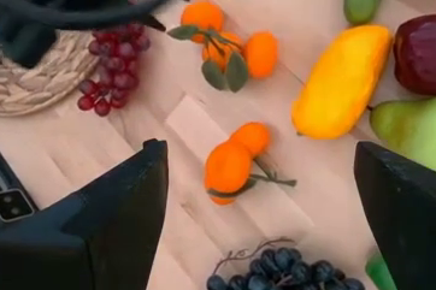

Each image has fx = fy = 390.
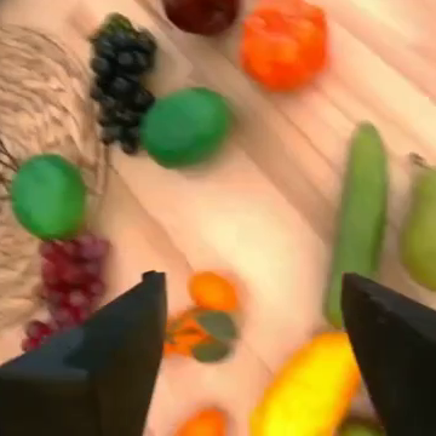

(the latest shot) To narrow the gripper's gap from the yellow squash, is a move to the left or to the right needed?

Right.

